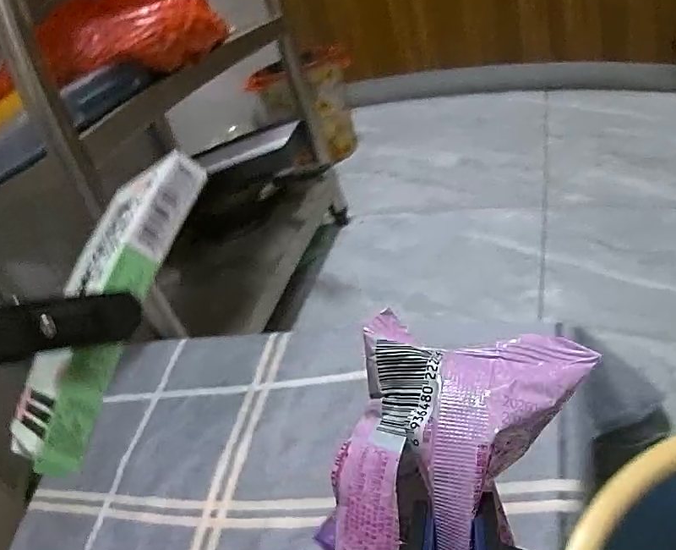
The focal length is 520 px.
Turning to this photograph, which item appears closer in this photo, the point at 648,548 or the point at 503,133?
the point at 648,548

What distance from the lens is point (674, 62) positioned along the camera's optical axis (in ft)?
4.12

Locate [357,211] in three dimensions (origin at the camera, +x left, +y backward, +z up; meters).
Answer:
(-0.040, -1.138, 0.138)

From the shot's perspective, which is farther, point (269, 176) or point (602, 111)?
point (602, 111)

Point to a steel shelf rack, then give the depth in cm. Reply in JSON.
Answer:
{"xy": [117, 83], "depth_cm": 54.4}

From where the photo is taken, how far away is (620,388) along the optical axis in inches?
15.39

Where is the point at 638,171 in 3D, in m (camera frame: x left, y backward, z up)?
(-0.633, -0.988, 0.256)

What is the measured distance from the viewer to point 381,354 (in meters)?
0.12

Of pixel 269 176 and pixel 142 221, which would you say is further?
pixel 269 176

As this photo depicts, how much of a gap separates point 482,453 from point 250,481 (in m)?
0.32

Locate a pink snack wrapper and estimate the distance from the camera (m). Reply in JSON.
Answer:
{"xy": [455, 404], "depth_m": 0.108}

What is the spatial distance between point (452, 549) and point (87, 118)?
563mm

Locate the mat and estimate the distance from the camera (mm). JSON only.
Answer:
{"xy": [134, 472], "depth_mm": 423}

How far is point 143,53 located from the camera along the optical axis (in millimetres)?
545

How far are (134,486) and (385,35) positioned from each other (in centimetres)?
152.2

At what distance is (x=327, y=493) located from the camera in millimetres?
344

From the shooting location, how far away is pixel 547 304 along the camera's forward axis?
2.437 feet

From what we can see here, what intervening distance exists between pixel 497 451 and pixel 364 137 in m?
1.47

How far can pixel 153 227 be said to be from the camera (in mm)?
192

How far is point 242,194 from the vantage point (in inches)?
36.91
